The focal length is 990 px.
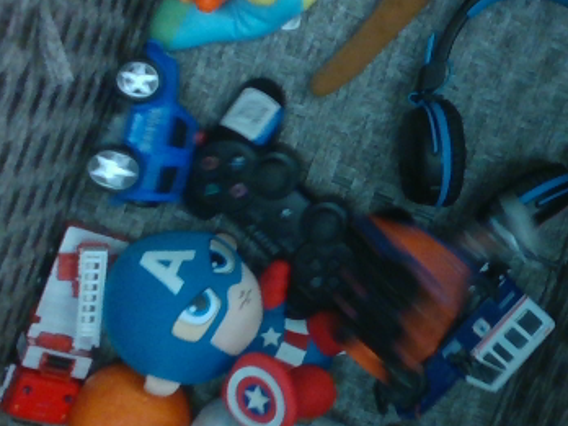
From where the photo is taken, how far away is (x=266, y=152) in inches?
16.78

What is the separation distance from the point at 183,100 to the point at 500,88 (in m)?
0.142

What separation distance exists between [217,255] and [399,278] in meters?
0.077

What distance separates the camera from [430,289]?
0.403 metres

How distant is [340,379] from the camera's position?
1.539ft

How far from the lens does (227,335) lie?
41.6 centimetres

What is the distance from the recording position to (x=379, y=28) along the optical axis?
431 millimetres

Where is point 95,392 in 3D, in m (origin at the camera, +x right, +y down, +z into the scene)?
(-0.081, 0.078, 0.437)

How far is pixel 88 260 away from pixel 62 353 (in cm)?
5.1

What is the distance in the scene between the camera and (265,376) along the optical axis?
0.410m

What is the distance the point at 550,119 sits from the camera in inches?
17.57

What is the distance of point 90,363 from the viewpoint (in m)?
0.456

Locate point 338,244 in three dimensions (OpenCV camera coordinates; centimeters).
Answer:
(2.3, 1.3, 41.7)

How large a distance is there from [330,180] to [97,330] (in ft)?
0.400

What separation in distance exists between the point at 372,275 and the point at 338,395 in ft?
0.280

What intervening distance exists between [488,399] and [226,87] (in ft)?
0.644

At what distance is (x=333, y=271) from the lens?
16.47 inches

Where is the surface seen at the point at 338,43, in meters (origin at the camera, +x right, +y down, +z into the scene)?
(0.024, -0.075, 0.439)
